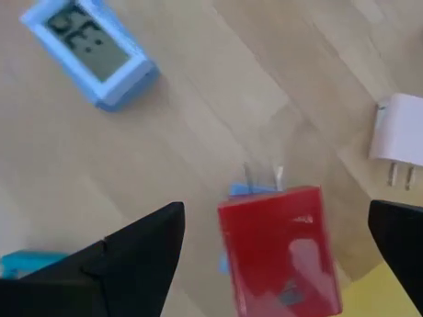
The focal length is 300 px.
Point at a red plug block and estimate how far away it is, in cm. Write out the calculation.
Position in the image: (281, 253)
Edge pixels: (229, 267), (329, 249)
Span in the image = √((329 - 229)² + (267 - 249)²) = 102 px
True span ≈ 4.3 cm
Distance = focal length · true span / span in the image = 300 · 4.3 / 102 = 12.6 cm
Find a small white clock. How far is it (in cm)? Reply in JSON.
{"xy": [90, 48], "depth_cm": 16.6}
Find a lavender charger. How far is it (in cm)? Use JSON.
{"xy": [413, 131], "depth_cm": 18.7}
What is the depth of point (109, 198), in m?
0.201
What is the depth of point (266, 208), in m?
0.127
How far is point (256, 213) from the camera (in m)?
0.127
